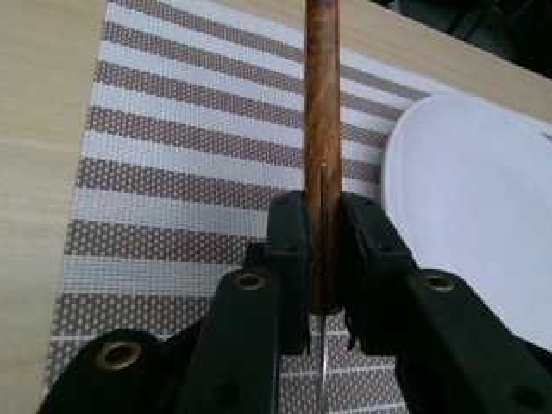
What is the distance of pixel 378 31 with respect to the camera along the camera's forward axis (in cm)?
25.1

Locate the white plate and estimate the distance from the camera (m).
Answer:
(495, 225), 0.196 m

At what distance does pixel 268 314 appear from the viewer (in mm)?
62

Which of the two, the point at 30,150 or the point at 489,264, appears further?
the point at 489,264

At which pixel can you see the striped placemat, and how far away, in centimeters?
[176,171], 13.7 centimeters

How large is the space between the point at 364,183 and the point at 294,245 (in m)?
0.105

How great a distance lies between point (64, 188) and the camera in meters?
0.119

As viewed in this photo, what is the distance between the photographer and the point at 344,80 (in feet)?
0.678

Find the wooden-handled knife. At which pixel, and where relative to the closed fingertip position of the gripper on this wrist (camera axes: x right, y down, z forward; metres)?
[323,128], offset (-0.001, -0.029, -0.010)

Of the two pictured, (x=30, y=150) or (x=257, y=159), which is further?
(x=257, y=159)

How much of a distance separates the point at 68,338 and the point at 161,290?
2.7cm

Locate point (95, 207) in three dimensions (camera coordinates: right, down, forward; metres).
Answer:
(-0.056, 0.000, 0.120)

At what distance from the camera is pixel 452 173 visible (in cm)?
19.8

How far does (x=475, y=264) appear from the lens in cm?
17.5

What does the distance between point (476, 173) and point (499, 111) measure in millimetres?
51

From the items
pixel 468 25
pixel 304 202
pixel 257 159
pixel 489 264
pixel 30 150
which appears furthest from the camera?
pixel 468 25

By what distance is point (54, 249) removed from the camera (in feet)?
0.360

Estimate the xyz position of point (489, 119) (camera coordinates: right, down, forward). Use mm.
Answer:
(131, -54, 224)

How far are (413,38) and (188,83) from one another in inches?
7.42

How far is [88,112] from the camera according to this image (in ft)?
0.439
